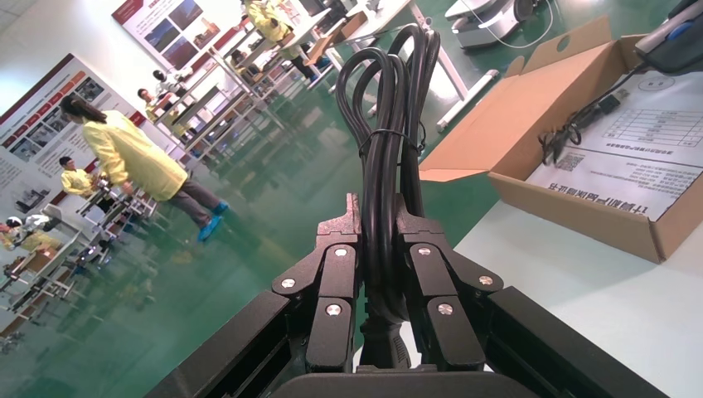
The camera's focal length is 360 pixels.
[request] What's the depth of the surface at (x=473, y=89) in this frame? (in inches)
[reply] 74.6in
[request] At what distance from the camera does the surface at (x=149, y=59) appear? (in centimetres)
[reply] 598.8cm
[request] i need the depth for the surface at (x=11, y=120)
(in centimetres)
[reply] 561.9cm
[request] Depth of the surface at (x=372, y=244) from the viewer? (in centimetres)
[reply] 13.7cm
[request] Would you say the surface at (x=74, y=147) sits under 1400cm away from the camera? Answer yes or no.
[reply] yes
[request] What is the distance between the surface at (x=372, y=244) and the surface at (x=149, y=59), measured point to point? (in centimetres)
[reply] 719.4cm
